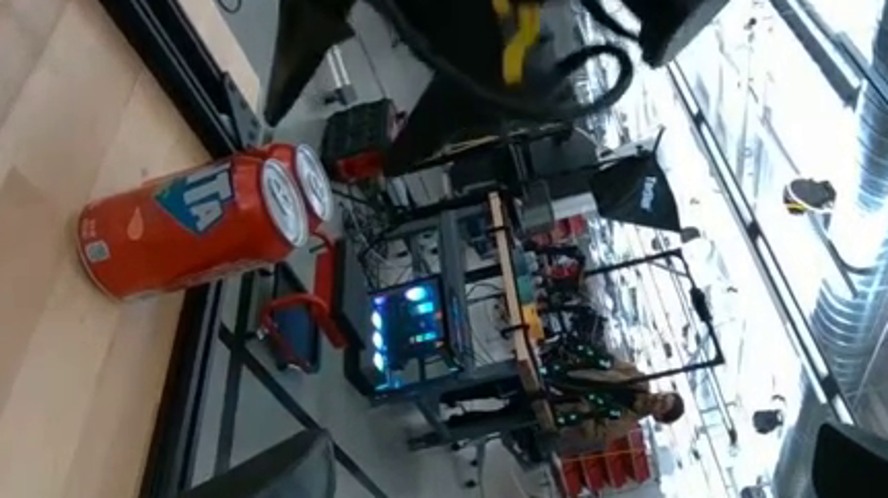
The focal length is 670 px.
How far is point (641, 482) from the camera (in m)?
3.363
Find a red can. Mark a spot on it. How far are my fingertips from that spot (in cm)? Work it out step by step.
Where the fingertips would meet: at (564, 460), depth ≈ 10.9 cm
Red can: at (215, 219), depth ≈ 38.5 cm
Forward = object depth - fingertip depth = 38.5 - 10.9 = 27.6 cm
Right of the fingertips ≈ -17.4 cm
Down from the fingertips ≈ -9.2 cm
Straight-line distance = sqrt(forward^2 + right^2 + down^2) = sqrt(27.6^2 + (-17.4)^2 + (-9.2)^2) = 33.9 cm
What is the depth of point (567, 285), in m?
3.698
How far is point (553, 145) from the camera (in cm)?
352.2
